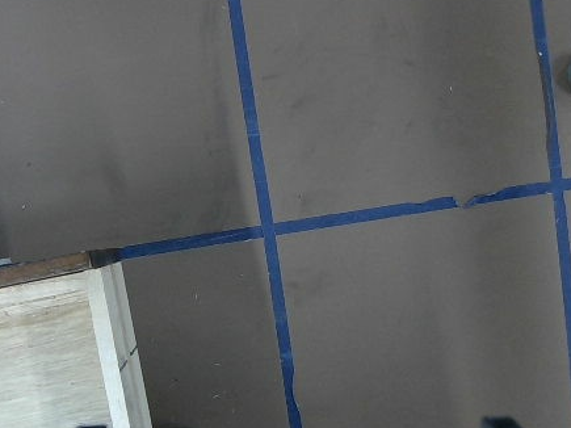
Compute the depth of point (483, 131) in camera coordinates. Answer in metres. Looks like 0.505 metres.
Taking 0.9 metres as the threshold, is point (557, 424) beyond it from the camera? no
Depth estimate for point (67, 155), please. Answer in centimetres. Close to 47.0 centimetres.
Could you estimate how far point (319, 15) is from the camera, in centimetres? Around 48.3 centimetres.
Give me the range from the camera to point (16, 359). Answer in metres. 0.361 metres, roughly.
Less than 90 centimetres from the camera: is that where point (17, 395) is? yes
